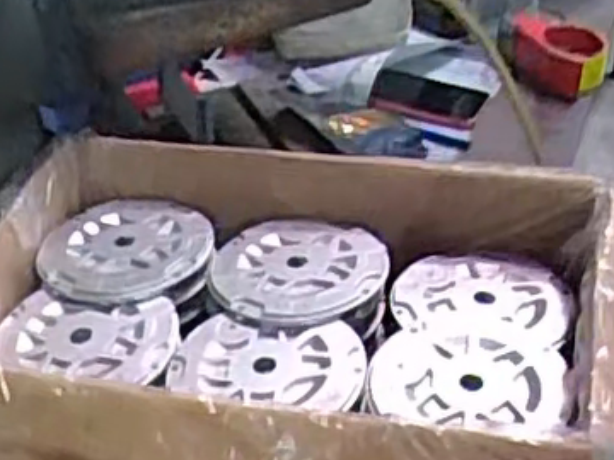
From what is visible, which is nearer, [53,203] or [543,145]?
[53,203]

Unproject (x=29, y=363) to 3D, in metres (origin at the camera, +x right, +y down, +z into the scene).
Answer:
(-0.199, 0.096, 0.727)

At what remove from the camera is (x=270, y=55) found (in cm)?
125.8

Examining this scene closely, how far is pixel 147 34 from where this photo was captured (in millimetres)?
844

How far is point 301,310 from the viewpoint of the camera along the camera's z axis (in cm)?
74.2

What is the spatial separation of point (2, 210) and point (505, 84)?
639 mm

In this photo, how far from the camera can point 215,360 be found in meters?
0.720

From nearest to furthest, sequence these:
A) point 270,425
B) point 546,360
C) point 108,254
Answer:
point 270,425
point 546,360
point 108,254

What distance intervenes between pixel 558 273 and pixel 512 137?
0.439 m

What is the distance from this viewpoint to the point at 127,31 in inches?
33.12

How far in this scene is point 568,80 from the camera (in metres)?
1.215

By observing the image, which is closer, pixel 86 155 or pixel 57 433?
pixel 57 433

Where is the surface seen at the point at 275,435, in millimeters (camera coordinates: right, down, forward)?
(-19, 123, 603)

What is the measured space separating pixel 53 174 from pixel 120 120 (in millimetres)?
162

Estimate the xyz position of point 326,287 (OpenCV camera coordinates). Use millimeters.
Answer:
(15, 43, 760)

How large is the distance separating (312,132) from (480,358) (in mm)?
462

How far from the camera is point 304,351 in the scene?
0.713 meters

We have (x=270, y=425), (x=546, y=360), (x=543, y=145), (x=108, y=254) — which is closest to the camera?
(x=270, y=425)

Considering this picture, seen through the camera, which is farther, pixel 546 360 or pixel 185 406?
pixel 546 360

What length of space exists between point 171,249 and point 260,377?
153mm

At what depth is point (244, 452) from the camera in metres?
0.609

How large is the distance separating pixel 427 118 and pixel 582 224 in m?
0.428

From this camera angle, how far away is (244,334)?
2.399 ft
